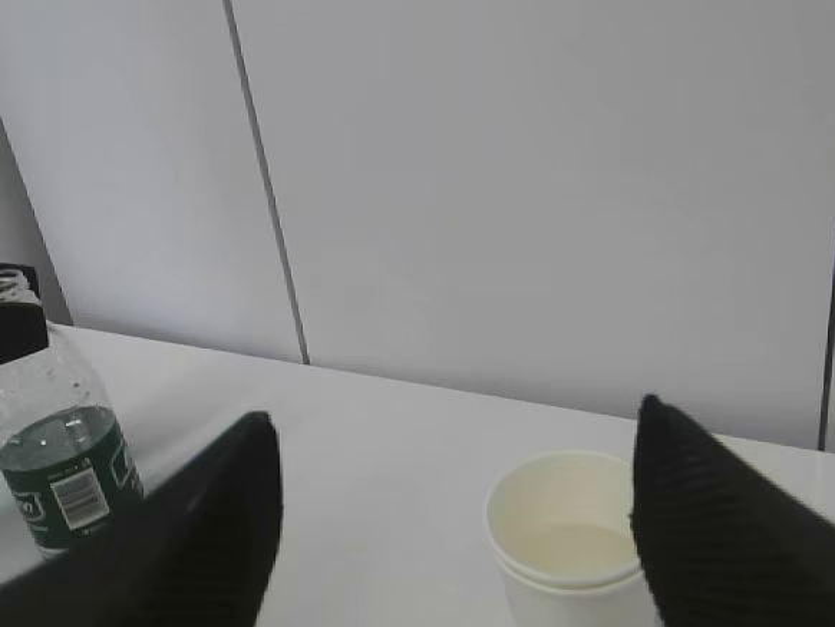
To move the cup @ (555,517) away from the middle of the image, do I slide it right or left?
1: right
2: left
1
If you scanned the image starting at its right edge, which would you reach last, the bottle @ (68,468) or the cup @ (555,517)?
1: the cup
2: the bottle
2
